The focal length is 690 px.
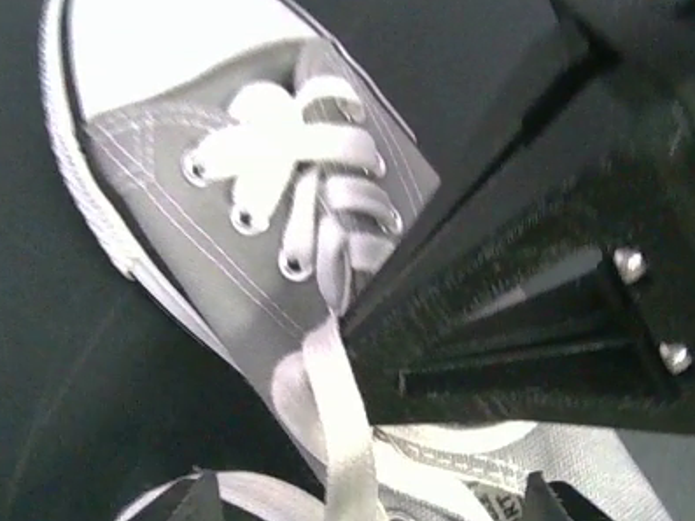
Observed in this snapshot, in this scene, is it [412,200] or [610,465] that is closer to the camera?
[610,465]

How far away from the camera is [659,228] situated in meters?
0.089

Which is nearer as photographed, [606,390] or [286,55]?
[606,390]

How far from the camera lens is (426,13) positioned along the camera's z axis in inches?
10.25

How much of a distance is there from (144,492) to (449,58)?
0.589 feet

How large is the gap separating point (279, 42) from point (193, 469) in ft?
0.377

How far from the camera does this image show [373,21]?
25.2 centimetres

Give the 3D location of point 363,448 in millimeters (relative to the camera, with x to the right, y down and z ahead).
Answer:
(3, 32, 116)

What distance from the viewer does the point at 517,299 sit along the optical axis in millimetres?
136

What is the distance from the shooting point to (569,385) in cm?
12.1

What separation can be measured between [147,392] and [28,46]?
11.5 cm

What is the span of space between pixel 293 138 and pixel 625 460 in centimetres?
10.7

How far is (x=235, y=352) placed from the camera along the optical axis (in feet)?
0.522

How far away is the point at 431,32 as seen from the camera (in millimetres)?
258

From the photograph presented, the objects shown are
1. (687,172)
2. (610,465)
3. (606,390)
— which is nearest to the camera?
(687,172)

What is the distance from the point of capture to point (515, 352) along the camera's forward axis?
0.428 feet

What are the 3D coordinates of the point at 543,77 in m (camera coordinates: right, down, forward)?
(0.033, -0.030, 0.114)

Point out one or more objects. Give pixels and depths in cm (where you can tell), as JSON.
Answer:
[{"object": "shoe", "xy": [226, 240], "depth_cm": 16.1}, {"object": "white toe cap", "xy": [165, 21], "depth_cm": 18.1}, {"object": "lace strand", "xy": [349, 502]}]
